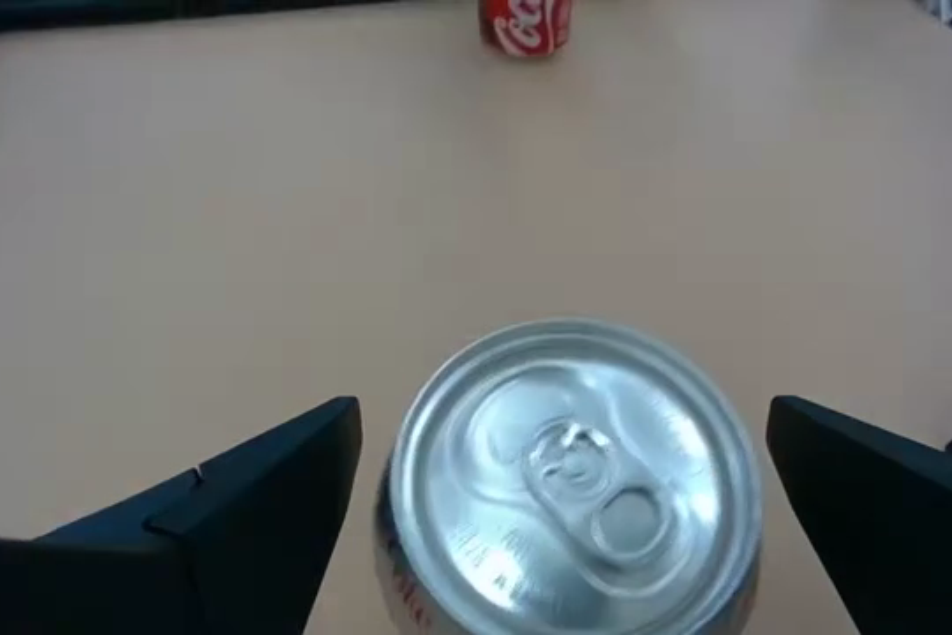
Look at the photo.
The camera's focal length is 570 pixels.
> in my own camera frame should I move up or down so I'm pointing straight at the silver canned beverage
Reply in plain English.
Judging by the wrist camera, the tool tip reaches alignment with the silver canned beverage by moving down.
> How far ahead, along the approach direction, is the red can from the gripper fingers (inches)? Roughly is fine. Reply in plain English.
The along-axis distance from the fingertips to the red can works out to 14 inches.
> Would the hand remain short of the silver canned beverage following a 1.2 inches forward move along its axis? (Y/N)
N
